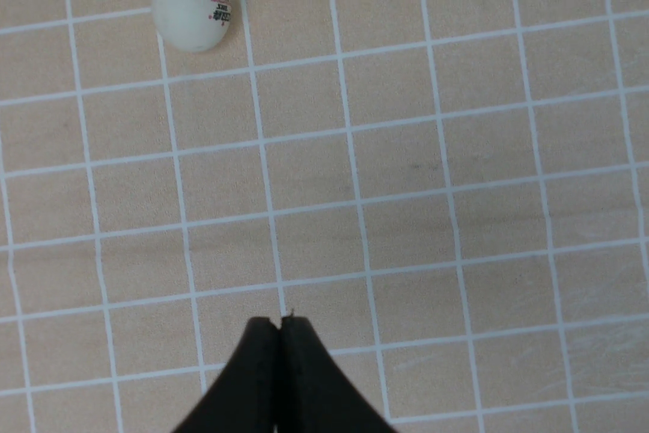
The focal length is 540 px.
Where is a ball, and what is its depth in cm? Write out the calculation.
Pixel: (190, 20)
Opposite edges: (156, 26), (229, 26)
Span in pixels = 229 - 156 = 73 px
Actual span ≈ 3.6 cm
Distance from the camera = focal length * actual span / span in pixels = 540 * 3.6 / 73 = 26.6 cm
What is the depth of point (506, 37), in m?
0.291
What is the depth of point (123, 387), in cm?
29.4
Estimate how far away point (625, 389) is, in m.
0.284
